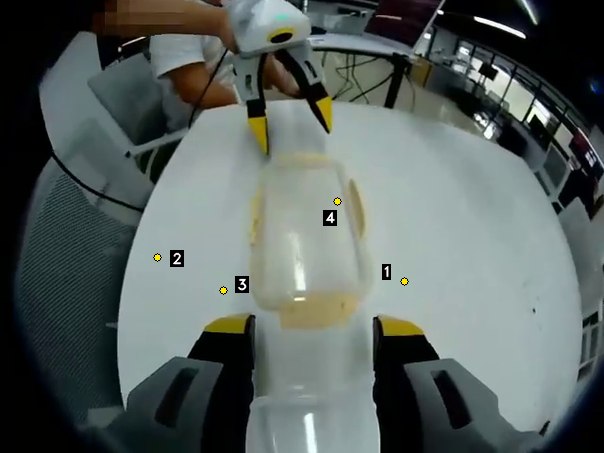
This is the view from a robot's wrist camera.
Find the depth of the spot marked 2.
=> I'd say 173mm.
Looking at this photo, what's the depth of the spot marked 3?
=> The camera is 163mm from the spot marked 3.
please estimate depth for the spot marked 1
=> Somewhere near 175mm.
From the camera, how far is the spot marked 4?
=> Roughly 221mm from the viewpoint.
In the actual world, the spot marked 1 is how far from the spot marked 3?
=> Looks like 170mm.
